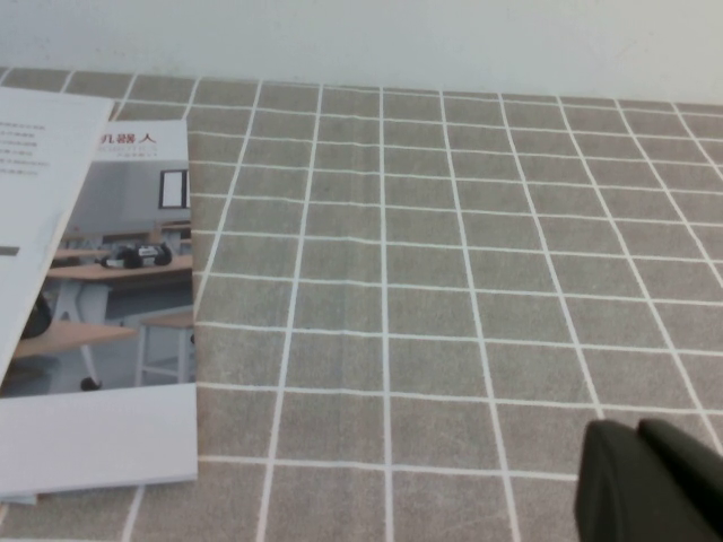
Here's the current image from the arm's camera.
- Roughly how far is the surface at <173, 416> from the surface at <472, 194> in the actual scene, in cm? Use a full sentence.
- A string stretched from the surface at <173, 416> to the surface at <472, 194> would measure 26.0 centimeters.
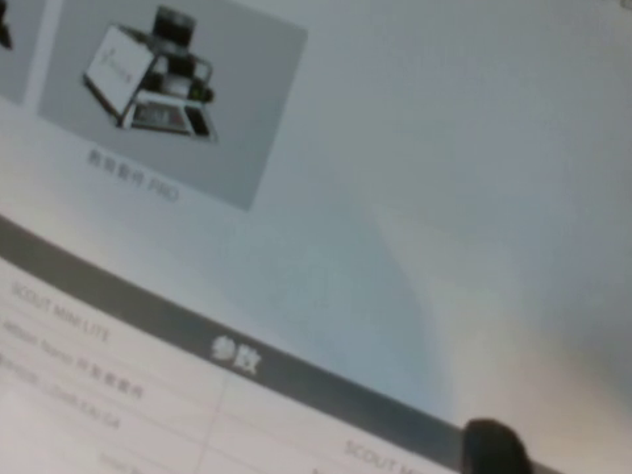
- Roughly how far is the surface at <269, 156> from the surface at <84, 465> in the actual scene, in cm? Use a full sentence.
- A string stretched from the surface at <269, 156> to the surface at <84, 465> would measure 7.6 centimeters.
